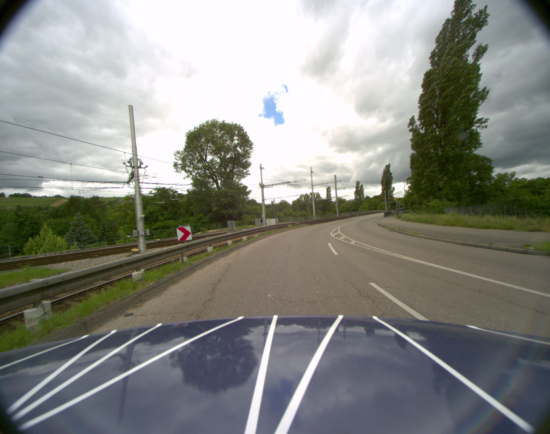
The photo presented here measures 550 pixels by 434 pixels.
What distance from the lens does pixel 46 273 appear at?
1103 cm

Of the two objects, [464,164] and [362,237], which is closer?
[362,237]

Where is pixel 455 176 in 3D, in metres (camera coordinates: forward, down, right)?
(24.09, -5.32, 22.37)

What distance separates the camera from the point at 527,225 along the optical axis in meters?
10.6

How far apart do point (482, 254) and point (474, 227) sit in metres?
7.50

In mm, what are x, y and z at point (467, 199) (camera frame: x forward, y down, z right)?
(25196, -2591, 24914)

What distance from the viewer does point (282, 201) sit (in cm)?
5919

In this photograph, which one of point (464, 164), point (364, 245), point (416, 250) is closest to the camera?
point (416, 250)

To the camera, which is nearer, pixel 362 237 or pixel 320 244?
pixel 320 244

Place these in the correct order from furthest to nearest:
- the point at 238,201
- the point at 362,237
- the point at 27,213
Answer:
the point at 27,213
the point at 238,201
the point at 362,237

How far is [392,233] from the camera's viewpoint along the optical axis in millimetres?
14395

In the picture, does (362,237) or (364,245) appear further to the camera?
(362,237)

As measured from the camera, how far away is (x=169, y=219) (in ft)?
150

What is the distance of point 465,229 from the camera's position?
12.9 m

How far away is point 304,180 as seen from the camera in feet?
99.9

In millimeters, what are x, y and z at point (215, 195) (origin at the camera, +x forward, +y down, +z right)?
(40435, -4935, -12653)

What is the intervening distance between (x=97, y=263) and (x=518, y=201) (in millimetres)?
37845

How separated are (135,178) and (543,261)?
72.9 feet

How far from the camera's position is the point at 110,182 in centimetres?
1655

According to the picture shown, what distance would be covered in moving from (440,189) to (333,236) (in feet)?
76.2

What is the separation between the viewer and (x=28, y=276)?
1053 centimetres

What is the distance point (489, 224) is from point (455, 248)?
6.75 m

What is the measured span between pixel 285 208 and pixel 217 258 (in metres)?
49.5
